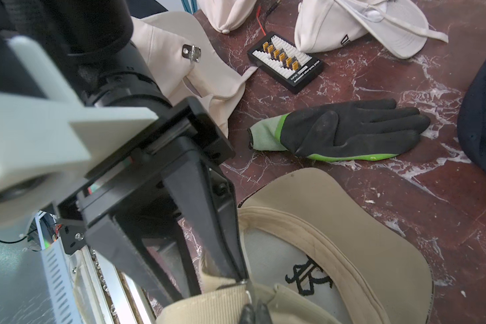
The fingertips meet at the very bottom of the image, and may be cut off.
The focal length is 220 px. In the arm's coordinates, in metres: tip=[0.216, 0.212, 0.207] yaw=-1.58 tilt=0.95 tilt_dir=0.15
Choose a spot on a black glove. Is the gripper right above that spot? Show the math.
Black glove: pixel (365, 130)
Where the gripper would land: (290, 312)
Gap right in the picture ≈ 0.122 m
Gap up in the picture ≈ 0.211 m
Picture right, in the arm's axes = (cos(yaw), sin(yaw)) = (cos(-1.58), sin(-1.58)) = (-0.009, -1.000)
Picture up, in the arm's axes = (-sin(yaw), cos(yaw)) = (1.000, -0.009)
Move = gap right × picture right + gap up × picture up = 0.122 × (-0.009, -1.000) + 0.211 × (1.000, -0.009) = (0.210, -0.124) m
New position = tip + move = (0.216, 0.212) + (0.210, -0.124) = (0.426, 0.088) m
Length of the move = √(0.210² + (-0.124)²) = 0.244 m
Lined up (within 0.02 m)? 0.244 ≥ 0.02, so no
